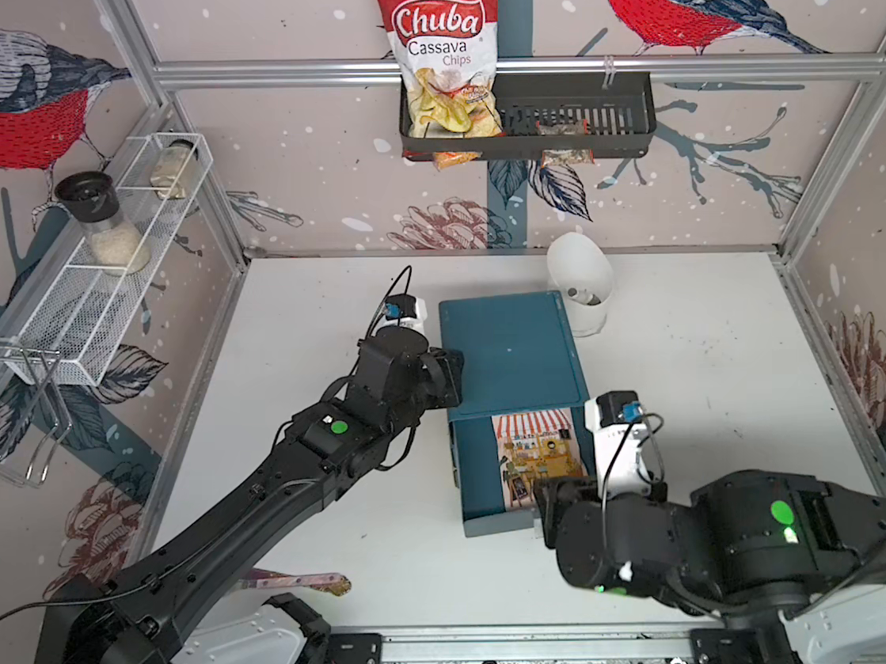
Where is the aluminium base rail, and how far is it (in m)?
(617, 654), 0.757 m
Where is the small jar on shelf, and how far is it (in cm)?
(169, 180), 84.3 cm
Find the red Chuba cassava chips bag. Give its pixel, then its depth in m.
(443, 21), 0.822 m
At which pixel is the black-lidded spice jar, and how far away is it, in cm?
(117, 246), 74.1 cm
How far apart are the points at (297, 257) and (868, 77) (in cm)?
112.7
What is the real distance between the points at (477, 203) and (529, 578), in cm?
71.3
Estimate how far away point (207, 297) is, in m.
1.18
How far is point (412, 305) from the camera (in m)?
0.70
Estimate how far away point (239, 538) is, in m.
0.46
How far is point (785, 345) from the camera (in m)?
1.08
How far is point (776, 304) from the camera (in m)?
1.14
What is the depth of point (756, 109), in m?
1.05
